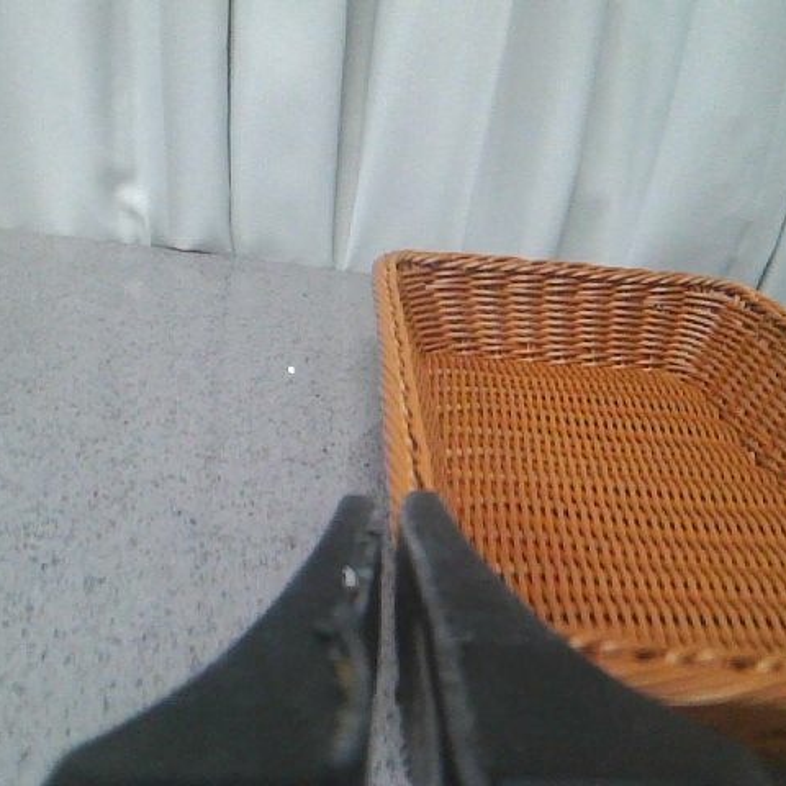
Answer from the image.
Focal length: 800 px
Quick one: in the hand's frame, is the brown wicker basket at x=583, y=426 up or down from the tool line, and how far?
4.3 inches down
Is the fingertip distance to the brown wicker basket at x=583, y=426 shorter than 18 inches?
yes
